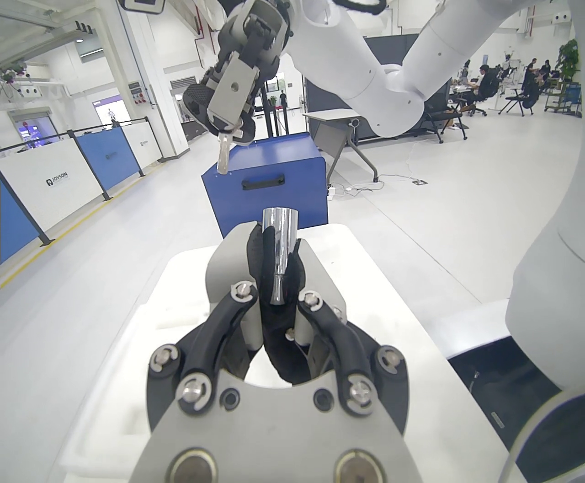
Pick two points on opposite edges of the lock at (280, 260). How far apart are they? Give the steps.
Physical span ~ 5.1 cm
Edge pixels: (280, 207), (280, 303)
Apparent span = 303 - 207 = 96 px
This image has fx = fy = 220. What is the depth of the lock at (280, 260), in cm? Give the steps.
Depth = focal length * physical span / apparent span = 220 * 5.1 / 96 = 11.7 cm
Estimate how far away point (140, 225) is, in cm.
260.9
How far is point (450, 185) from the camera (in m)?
2.238
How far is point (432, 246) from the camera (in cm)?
152.0
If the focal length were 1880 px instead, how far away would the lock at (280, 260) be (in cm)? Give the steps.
Depth = focal length * physical span / apparent span = 1880 * 5.1 / 96 = 99.9 cm
